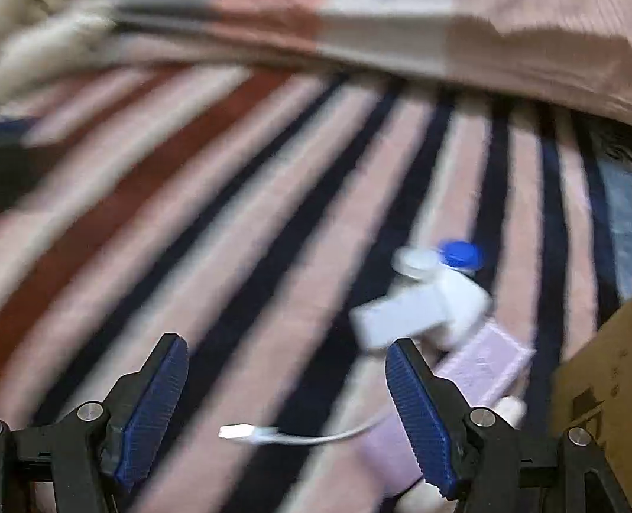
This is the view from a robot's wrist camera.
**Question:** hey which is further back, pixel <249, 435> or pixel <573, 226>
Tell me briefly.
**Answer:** Looks like pixel <573, 226>.

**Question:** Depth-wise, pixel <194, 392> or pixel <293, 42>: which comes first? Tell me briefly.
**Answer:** Pixel <194, 392>.

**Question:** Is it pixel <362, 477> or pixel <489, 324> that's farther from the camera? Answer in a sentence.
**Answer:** It's pixel <489, 324>.

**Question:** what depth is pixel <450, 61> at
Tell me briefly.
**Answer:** Looks like 36.3 centimetres.

